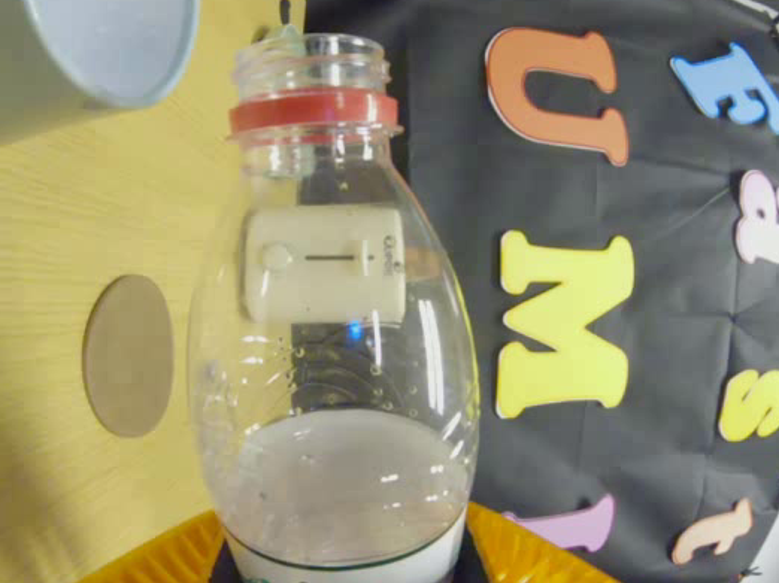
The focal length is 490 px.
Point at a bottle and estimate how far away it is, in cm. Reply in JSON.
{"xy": [335, 361], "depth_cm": 8.6}
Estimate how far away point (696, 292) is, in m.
0.829
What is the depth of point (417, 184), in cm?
77.8
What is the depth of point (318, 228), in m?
0.085
